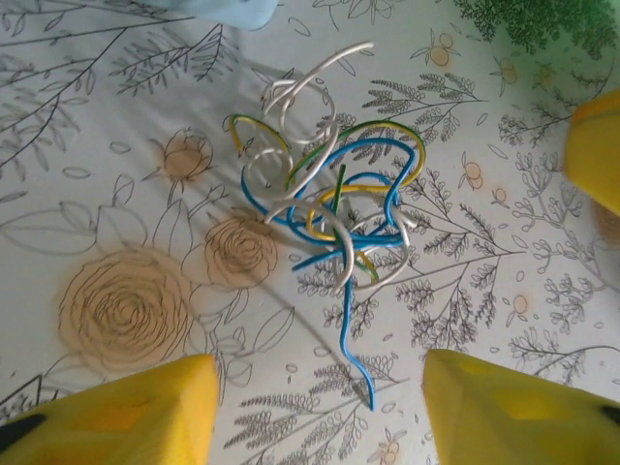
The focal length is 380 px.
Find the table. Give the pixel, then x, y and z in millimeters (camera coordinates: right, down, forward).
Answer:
[116, 174], at (-66, -19, 125)

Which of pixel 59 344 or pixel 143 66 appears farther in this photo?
pixel 143 66

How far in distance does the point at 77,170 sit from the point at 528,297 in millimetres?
202

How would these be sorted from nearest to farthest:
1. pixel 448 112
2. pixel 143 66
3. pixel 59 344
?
1. pixel 59 344
2. pixel 143 66
3. pixel 448 112

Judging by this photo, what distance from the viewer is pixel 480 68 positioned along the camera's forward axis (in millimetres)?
197

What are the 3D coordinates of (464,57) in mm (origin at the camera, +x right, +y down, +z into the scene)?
(78, -91, 194)

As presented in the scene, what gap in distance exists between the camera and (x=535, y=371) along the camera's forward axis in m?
0.181

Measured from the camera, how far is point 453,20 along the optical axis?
7.69 inches

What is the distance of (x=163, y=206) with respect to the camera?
0.129m

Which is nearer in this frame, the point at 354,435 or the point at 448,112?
the point at 354,435

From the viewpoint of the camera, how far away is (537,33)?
0.220 m

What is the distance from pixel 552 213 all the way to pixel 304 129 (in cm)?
14.5

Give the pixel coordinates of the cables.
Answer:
(325, 208)

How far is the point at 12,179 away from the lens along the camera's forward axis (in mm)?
114

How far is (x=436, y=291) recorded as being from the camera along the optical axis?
0.546 ft

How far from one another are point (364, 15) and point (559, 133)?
13.1 cm

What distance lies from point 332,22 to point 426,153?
0.072 meters

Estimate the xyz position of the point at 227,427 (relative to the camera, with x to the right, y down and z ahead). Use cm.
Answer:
(-2.9, 6.6, 12.7)

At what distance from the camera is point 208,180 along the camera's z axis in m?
0.136
